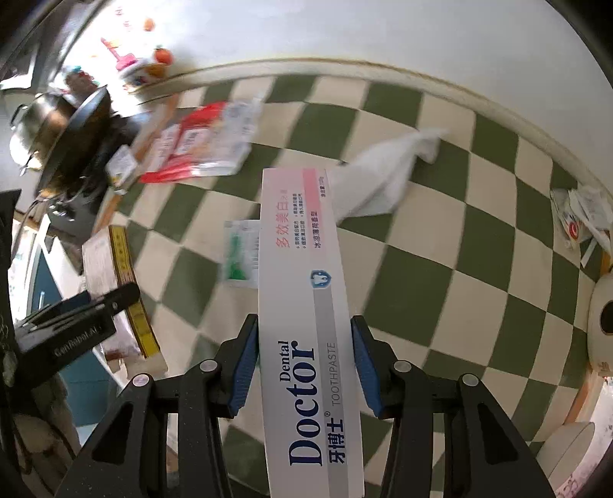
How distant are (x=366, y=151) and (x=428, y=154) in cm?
7.3

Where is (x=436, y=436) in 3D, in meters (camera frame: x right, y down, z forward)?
(0.130, 0.174, 0.157)

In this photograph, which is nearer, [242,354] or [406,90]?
[242,354]

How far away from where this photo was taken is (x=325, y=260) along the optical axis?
130 millimetres

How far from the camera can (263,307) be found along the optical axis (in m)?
0.12

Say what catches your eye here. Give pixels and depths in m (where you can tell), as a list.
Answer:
- toothpaste box [306,326]: 0.111 m
- white wall [383,27]

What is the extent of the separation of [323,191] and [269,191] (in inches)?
1.46

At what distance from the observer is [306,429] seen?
0.268ft

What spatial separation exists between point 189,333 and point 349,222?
20.8 centimetres

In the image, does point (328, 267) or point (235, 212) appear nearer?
point (328, 267)

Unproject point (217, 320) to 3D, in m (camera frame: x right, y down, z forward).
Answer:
(-0.091, 0.061, 0.226)

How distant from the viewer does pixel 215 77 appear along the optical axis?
338mm

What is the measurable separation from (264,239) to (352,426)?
110 mm

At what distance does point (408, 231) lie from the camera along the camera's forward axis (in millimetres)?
211

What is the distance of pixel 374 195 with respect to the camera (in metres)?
0.22

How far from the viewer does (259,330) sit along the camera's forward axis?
0.11m

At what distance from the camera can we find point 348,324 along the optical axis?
11.2 centimetres

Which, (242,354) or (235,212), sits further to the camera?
(235,212)
